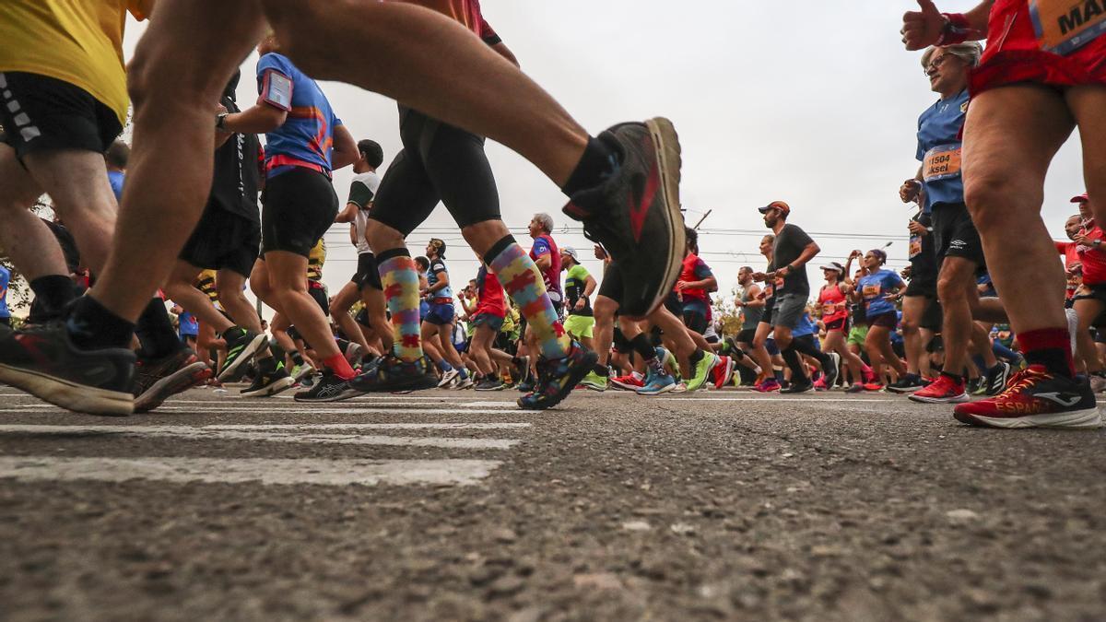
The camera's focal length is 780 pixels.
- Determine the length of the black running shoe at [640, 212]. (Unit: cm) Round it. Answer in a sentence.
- Lengthwise, the black running shoe at [640, 212] comes in at around 27 cm.
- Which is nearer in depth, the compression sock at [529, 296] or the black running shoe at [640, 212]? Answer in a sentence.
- Between the compression sock at [529, 296] and the black running shoe at [640, 212], the one closer to the camera is the black running shoe.
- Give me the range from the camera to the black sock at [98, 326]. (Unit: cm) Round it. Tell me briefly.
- The black sock at [98, 326] sits 113 cm from the camera.
